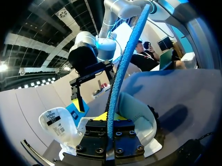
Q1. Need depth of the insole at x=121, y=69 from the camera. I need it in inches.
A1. 2.3 inches

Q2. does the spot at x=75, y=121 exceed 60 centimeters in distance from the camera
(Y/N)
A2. N

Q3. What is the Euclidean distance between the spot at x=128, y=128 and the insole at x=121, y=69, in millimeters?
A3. 68 millimeters

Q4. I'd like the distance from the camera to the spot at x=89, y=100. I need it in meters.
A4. 2.510 meters

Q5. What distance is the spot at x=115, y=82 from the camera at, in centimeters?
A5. 6.2 centimeters

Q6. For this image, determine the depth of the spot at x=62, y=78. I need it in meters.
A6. 2.259 meters

